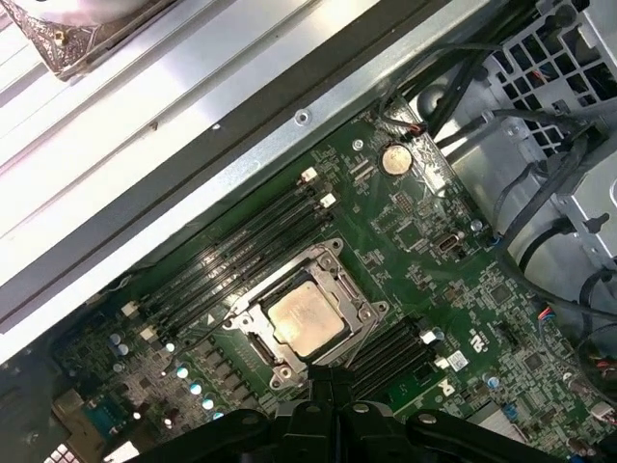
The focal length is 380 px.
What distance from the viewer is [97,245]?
11.5 centimetres

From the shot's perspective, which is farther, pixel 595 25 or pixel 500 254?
pixel 500 254

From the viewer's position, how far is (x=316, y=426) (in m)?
0.098

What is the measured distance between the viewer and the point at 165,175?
0.113 m

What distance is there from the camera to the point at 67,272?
0.379 feet

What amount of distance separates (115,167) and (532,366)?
1.146 feet

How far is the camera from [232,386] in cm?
27.6

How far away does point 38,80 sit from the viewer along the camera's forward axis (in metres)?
0.278

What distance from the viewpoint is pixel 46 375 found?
8.90 inches

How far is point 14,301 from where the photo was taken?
115mm

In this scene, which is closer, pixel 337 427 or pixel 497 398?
pixel 337 427

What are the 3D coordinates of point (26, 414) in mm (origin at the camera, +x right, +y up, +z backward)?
(-153, -97, -205)

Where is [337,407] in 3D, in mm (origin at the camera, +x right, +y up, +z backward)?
(9, -54, -120)

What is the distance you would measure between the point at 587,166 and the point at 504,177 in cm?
9.5

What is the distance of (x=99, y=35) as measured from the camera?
26.9 centimetres

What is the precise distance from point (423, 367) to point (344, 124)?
180 mm

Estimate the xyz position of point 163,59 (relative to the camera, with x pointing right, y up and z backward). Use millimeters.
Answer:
(-108, 131, -281)

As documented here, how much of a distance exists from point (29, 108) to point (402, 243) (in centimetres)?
29.2

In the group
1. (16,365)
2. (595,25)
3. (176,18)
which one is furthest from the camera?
(176,18)

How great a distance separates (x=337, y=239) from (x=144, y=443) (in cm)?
19.5

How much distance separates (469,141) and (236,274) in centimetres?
19.7

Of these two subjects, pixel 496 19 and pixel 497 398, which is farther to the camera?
pixel 497 398

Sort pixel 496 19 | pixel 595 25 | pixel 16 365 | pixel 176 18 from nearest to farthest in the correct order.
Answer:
pixel 595 25
pixel 16 365
pixel 496 19
pixel 176 18
